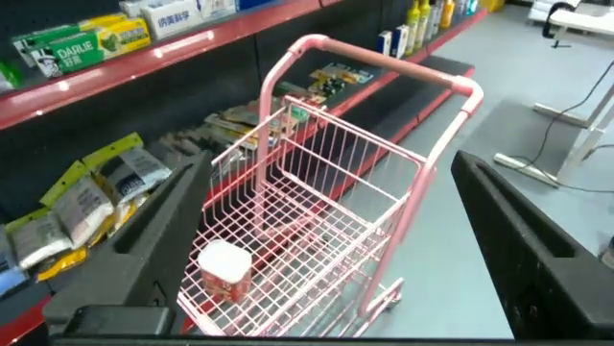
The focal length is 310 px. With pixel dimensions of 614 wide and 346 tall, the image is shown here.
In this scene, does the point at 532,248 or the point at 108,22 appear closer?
the point at 532,248

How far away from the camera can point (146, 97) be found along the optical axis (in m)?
0.93

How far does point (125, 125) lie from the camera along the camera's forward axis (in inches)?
36.39

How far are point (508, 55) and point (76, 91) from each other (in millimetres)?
3012

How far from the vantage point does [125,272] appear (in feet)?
0.24

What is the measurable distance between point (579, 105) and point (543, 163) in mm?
706

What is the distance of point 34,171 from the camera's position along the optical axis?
80.1 centimetres

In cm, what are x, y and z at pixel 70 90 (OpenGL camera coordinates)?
(-39.8, 14.2, -53.7)

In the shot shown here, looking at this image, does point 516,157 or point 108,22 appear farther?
point 516,157

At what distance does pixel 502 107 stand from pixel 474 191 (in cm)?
242.7

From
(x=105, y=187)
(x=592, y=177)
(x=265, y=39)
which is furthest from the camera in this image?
(x=592, y=177)

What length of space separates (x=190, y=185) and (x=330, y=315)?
1.15m

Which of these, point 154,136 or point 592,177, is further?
point 592,177

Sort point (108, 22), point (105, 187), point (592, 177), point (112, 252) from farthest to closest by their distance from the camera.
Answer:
point (592, 177) → point (105, 187) → point (108, 22) → point (112, 252)

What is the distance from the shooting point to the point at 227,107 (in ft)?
3.87

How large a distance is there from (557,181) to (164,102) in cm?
191.8

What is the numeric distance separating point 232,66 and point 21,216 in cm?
74.5

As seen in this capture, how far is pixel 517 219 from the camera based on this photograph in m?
0.09

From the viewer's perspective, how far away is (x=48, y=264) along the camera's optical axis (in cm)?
73.2

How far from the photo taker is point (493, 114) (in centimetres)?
207.0

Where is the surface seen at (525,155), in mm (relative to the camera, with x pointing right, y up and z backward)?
(1276, 112, -1834)

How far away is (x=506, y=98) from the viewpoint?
2197 mm

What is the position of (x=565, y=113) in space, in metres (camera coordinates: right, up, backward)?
(1.681, 0.392, -2.043)
